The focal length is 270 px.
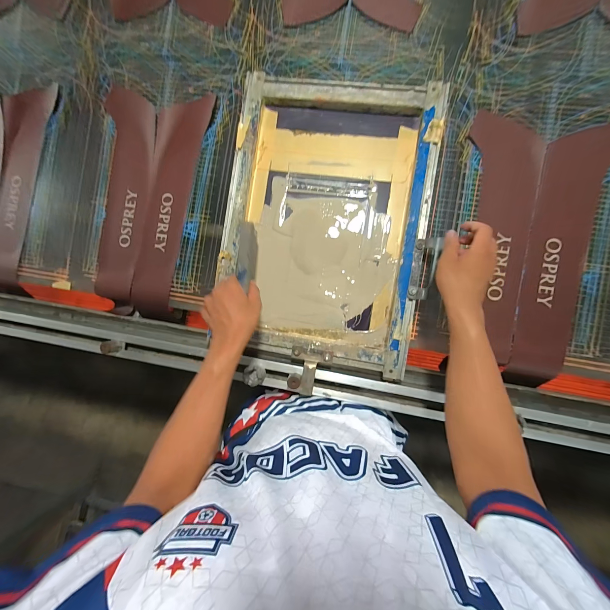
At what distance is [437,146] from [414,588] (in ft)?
2.022

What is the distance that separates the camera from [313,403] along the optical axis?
50.1 cm

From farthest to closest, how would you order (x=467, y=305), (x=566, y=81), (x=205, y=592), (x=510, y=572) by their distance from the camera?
(x=566, y=81) → (x=467, y=305) → (x=510, y=572) → (x=205, y=592)

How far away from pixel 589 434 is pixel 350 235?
582mm

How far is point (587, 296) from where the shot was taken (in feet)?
1.653

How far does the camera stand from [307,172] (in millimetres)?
573

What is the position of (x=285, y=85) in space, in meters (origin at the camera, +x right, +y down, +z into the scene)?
(-0.039, -0.444, 0.556)

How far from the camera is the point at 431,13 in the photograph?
548 millimetres

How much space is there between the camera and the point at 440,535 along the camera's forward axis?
0.230 meters

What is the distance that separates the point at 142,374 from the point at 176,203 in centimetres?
113.8

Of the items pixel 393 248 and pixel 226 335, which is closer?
pixel 226 335

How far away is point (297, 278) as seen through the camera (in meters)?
0.565

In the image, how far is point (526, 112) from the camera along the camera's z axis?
20.61 inches

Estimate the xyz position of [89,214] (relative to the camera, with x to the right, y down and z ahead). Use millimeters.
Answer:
(-499, -209, 636)

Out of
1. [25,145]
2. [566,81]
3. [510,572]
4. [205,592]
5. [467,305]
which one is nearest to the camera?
[205,592]

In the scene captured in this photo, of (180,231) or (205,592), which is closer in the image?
(205,592)

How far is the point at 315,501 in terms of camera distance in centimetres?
24.9

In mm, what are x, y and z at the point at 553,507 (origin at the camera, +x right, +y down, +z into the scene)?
(1310, 1066, 1445)

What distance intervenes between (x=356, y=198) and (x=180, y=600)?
583 millimetres

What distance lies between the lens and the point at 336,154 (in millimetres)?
564

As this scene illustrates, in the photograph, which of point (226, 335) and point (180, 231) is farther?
point (180, 231)

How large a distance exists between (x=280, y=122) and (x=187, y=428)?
1.968ft

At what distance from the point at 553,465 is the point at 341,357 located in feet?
5.536
